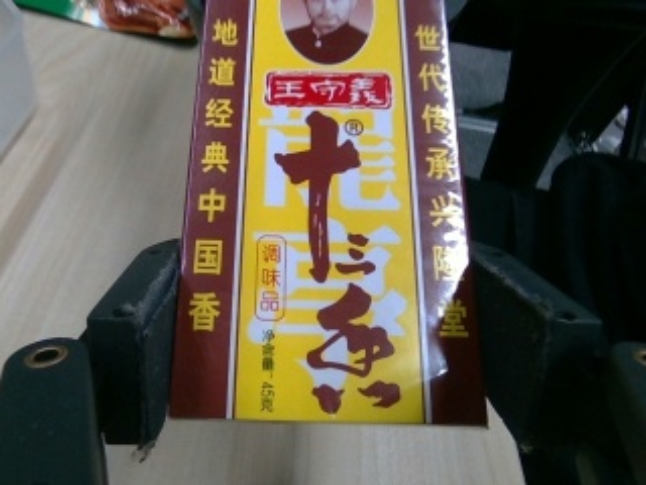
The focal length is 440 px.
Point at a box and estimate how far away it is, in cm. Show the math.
Pixel: (326, 324)
Opposite edges: (186, 212), (463, 212)
Apparent span = 463 - 186 = 277 px
True span ≈ 5.2 cm
Distance from the camera = focal length * true span / apparent span = 440 * 5.2 / 277 = 8.3 cm
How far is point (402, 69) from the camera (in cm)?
9.3
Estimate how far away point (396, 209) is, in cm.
8.3
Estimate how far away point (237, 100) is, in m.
0.09
